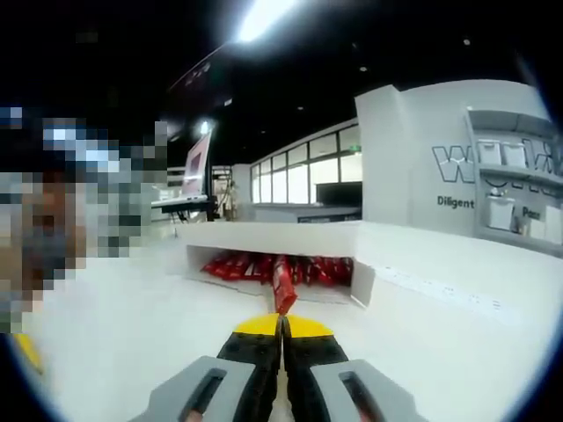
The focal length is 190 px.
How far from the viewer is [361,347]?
114 mm

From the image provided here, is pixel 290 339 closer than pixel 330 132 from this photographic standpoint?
Yes

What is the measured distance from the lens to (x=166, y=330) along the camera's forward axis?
12.9 cm

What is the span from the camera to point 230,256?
293 millimetres

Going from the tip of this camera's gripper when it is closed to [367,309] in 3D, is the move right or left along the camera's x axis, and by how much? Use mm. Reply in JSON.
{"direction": "right", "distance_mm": 79}

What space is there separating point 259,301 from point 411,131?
2562 mm

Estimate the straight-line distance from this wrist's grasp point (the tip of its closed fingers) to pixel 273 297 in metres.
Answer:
0.084

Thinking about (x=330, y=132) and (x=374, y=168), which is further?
(x=330, y=132)

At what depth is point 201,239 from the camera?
9.63 inches

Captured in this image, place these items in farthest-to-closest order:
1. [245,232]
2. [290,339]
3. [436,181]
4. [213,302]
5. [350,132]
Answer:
[350,132] → [436,181] → [245,232] → [213,302] → [290,339]

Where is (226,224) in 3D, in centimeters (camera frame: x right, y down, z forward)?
(-6.9, -0.3, 22.6)

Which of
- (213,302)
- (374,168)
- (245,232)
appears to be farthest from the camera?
(374,168)

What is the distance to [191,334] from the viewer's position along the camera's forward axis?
130 mm

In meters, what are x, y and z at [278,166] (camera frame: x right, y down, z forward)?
(-0.081, -1.637, 4.849)

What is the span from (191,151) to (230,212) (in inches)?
152.00

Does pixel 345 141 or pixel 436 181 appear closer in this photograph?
pixel 436 181

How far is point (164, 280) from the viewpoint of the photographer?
0.770 feet

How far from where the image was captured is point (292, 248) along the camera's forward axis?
20.9 cm

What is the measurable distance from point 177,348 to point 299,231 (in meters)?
0.168

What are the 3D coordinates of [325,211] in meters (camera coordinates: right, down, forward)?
(0.538, -0.191, 2.241)

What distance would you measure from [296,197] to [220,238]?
4452mm

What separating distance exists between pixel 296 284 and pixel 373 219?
2484 millimetres

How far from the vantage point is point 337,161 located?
331.6 cm

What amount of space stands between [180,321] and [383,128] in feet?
8.824

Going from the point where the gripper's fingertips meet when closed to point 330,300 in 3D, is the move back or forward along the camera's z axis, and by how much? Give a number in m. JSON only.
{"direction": "forward", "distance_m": 0.066}

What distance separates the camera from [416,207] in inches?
71.65

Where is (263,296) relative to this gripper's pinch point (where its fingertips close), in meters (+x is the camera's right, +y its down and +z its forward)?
(-0.032, 0.027, 0.080)
